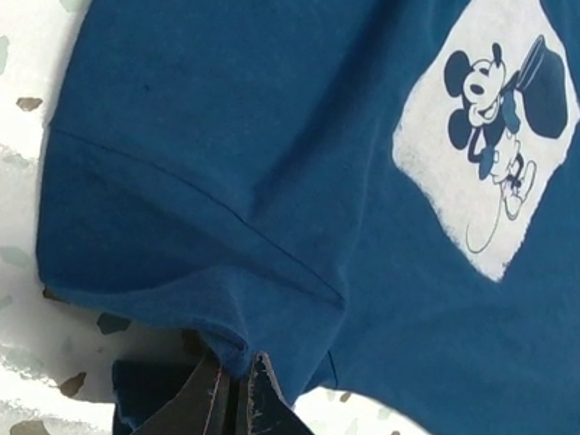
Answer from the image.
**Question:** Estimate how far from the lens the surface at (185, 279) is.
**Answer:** Approx. 240 mm.

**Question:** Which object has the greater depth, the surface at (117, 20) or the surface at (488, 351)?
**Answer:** The surface at (488, 351).

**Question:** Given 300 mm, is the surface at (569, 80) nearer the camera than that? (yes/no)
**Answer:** No.

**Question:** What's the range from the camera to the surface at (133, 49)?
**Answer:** Approx. 224 mm.

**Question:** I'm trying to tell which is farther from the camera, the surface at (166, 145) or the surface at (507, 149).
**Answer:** The surface at (507, 149).

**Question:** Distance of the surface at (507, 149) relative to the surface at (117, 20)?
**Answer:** Approx. 292 mm.

